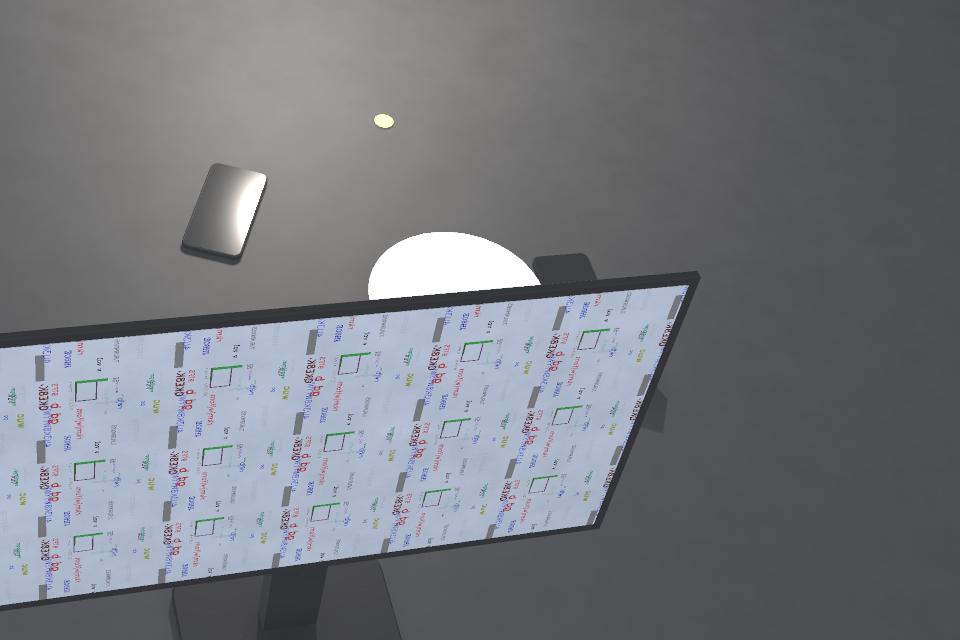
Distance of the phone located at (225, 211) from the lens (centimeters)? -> ~211 centimetres
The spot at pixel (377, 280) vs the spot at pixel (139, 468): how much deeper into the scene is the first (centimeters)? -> ~62 centimetres
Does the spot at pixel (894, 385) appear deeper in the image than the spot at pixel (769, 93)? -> No
